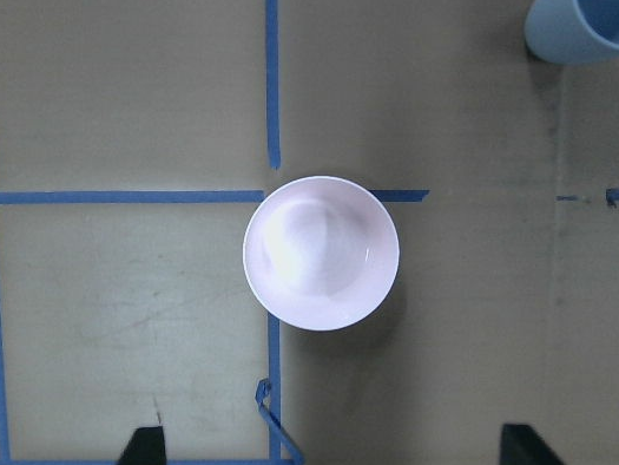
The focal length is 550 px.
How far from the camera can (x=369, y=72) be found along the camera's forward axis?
0.443m

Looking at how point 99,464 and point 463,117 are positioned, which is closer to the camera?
point 463,117

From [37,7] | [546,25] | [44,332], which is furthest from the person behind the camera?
[44,332]

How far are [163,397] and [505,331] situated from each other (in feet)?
0.989

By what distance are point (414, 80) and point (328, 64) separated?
7.1 cm

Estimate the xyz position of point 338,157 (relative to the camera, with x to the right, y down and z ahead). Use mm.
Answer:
(24, -62, 451)

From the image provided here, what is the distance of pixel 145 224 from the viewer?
45.3cm

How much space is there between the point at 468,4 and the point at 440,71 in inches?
2.22

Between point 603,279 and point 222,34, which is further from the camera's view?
point 603,279

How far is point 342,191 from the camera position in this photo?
0.425 meters

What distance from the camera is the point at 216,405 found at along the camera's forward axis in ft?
1.559

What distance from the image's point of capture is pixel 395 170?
45.3 cm

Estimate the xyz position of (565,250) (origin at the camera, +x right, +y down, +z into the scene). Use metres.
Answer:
(0.216, 0.015, 0.466)

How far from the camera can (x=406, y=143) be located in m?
0.451

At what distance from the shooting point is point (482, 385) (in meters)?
0.479

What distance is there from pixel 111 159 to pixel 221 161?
0.296 feet

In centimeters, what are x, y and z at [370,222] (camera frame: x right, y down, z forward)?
(4.8, -0.8, 43.2)

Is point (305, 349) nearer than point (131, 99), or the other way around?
point (131, 99)

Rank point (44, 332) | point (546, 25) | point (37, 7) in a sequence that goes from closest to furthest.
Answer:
point (546, 25)
point (37, 7)
point (44, 332)

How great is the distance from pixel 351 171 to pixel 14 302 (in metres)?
0.307

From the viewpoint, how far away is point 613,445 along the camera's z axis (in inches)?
19.27

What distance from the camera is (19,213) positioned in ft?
1.471

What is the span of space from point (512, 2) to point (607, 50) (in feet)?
0.371
